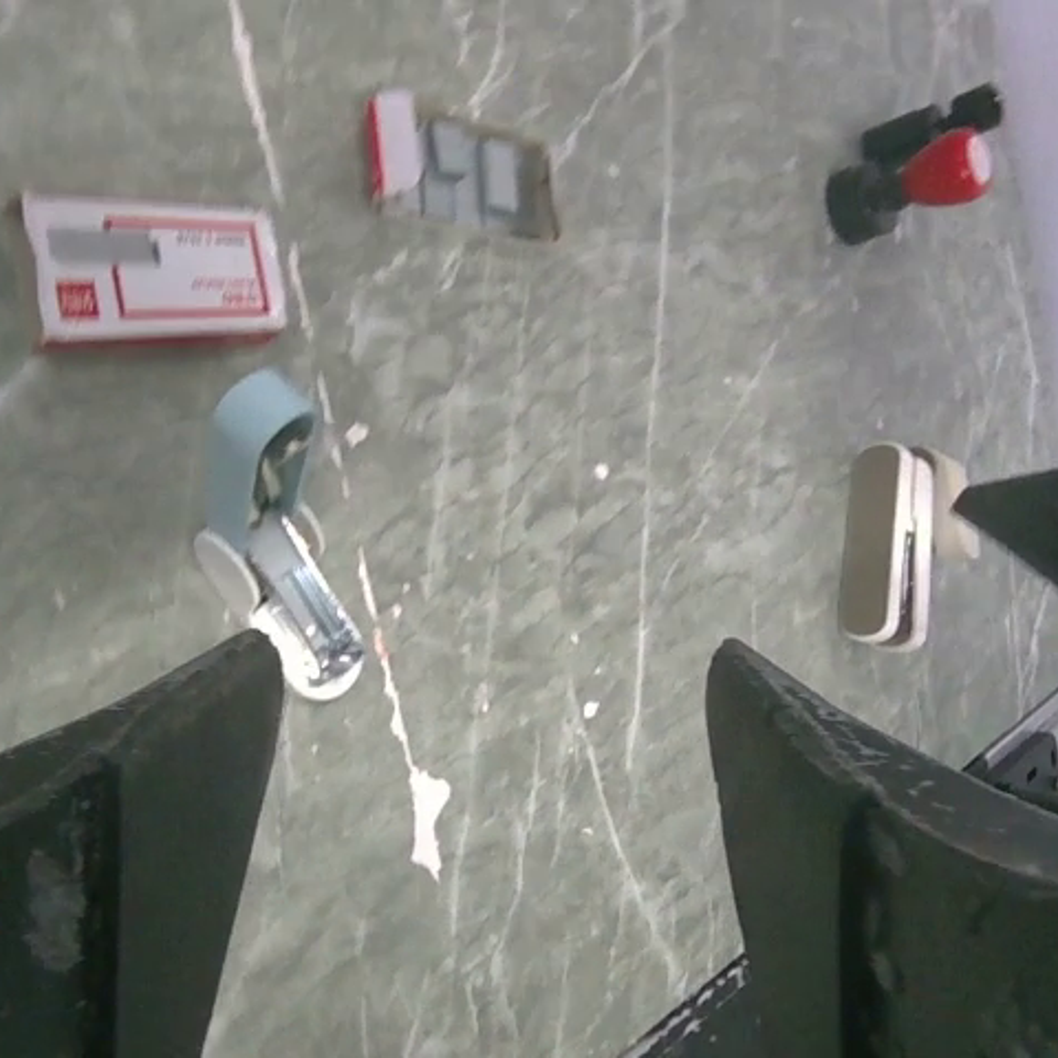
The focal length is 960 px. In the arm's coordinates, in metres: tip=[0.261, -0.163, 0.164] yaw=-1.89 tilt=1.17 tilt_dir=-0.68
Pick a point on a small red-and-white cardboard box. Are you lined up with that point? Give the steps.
Small red-and-white cardboard box: pixel (157, 274)
Going straight down, the gripper lands at: (153, 659)
Offset right in the image ~ -0.014 m
Offset up in the image ~ 0.105 m
Image right, in the arm's axes = (cos(yaw), sin(yaw)) = (cos(-1.89), sin(-1.89)) = (-0.314, -0.949)
Image up, in the arm's axes = (-sin(yaw), cos(yaw)) = (0.949, -0.314)
Move = offset right * image right + offset up * image up = -0.014 * (-0.314, -0.949) + 0.105 * (0.949, -0.314) = (0.104, -0.020) m
Goal = tip + move = (0.261, -0.163) + (0.104, -0.020) = (0.365, -0.183) m
Distance to move = sqrt(0.104**2 + (-0.020)**2) = 0.106 m
Lined up (within 0.02 m)? 0.106 >= 0.02, so no
